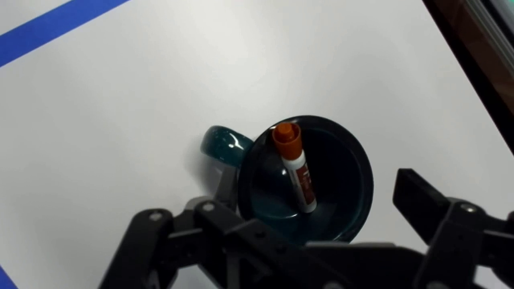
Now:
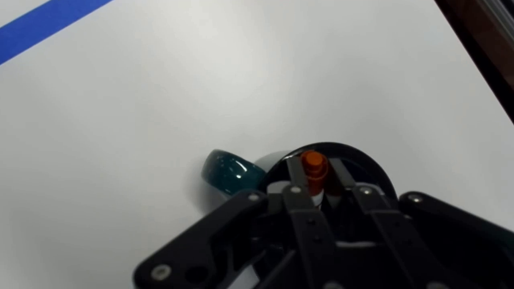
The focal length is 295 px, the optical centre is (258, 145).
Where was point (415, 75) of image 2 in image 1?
[404, 76]
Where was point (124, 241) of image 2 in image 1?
[127, 203]
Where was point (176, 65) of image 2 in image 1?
[185, 50]
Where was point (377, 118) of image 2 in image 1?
[365, 113]
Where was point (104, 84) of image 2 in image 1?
[120, 62]
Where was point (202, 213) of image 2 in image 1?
[198, 185]
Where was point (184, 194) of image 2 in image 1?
[183, 166]
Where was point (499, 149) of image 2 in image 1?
[480, 151]
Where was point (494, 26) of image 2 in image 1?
[484, 37]
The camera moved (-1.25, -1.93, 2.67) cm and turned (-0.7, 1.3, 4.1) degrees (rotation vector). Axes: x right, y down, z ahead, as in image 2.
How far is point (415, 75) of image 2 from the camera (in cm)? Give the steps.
Match in image 1: (404, 76)
Lens distortion: small
With the camera's turn undone = (404, 76) rotated by (0.7, -1.3, -4.1) degrees = (391, 63)
Disparity in x = 391 - 415 = -24 px
Pixels from centre = 391 - 258 = 133 px
Depth = (focal length * move right - pixels from centre * move ahead) / disparity = (295 * (-1.25) - 133 * 2.67) / (-24) = (-368.75 - 355.11) / (-24) = -723.86 / (-24) = 30.2 cm
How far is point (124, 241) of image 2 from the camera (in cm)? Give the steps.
Match in image 1: (127, 203)
Lens distortion: small
With the camera's turn undone = (127, 203) rotated by (0.7, -1.3, -4.1) degrees = (124, 209)
Disparity in y = 209 - 241 = -32 px
Pixels from centre = 209 - 145 = 64 px
Depth = (focal length * move down - pixels from centre * move ahead) / disparity = (295 * (-1.93) - 64 * 2.67) / (-32) = (-569.35 - 170.88) / (-32) = -740.23 / (-32) = 23.1 cm
